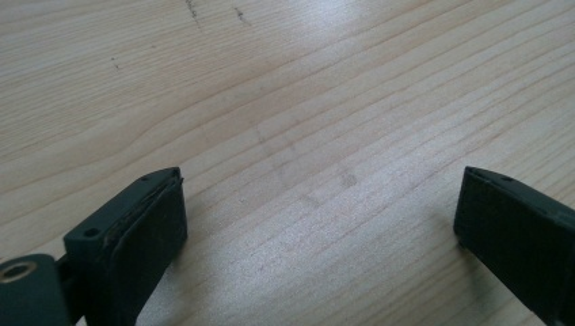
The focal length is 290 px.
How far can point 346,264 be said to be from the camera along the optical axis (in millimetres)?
99

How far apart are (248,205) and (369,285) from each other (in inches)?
1.93

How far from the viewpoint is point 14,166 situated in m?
0.110

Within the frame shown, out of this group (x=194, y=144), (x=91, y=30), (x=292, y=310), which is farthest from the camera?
(x=91, y=30)

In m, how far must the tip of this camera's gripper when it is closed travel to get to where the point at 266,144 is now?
0.023

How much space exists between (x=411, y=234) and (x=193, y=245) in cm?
7.7

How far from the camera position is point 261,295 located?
0.095 metres

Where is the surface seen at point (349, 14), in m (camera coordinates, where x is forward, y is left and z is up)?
(0.147, -0.032, 0.074)

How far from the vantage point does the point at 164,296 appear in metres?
0.095

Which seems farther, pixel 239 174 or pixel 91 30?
pixel 91 30

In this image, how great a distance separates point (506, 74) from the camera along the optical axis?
0.425ft

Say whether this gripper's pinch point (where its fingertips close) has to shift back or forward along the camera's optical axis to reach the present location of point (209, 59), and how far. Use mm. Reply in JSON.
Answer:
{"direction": "forward", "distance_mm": 22}

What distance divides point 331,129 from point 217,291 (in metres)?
0.072

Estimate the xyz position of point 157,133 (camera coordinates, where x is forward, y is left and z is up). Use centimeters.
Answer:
(11.6, 5.1, 1.1)

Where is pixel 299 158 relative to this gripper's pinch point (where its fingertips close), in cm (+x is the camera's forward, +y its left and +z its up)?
(0.1, 0.6, 0.8)

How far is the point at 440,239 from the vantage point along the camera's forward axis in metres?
0.103

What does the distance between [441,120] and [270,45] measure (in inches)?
3.24

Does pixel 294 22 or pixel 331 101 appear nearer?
pixel 331 101

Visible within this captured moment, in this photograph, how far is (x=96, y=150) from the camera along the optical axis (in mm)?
113

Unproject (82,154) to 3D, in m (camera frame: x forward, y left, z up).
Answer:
(0.113, 0.079, 0.003)

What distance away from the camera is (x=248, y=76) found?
0.129m

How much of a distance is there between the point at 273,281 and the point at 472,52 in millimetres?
133

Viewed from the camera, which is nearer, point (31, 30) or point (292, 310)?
point (292, 310)

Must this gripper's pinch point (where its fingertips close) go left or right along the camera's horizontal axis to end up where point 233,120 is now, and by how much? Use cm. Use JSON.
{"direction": "left", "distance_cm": 3.2}

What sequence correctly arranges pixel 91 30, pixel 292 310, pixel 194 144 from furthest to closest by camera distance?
pixel 91 30, pixel 194 144, pixel 292 310

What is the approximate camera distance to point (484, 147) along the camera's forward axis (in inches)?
4.58

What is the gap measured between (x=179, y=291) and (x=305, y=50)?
11.1cm
